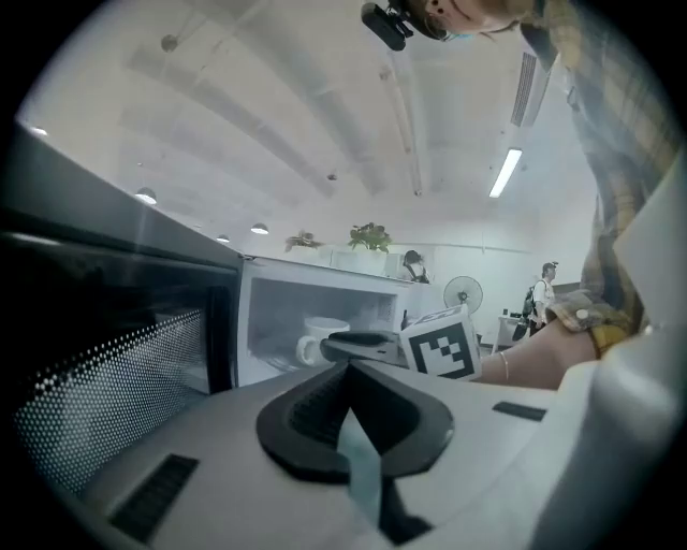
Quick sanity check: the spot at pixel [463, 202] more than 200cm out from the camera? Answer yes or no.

Yes

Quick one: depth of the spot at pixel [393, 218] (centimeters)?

Around 397cm

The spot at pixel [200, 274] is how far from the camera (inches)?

Around 4in

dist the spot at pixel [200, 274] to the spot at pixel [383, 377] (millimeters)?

Around 146mm

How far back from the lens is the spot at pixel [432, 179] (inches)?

Around 120in

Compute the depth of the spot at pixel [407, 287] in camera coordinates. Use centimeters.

Around 35cm

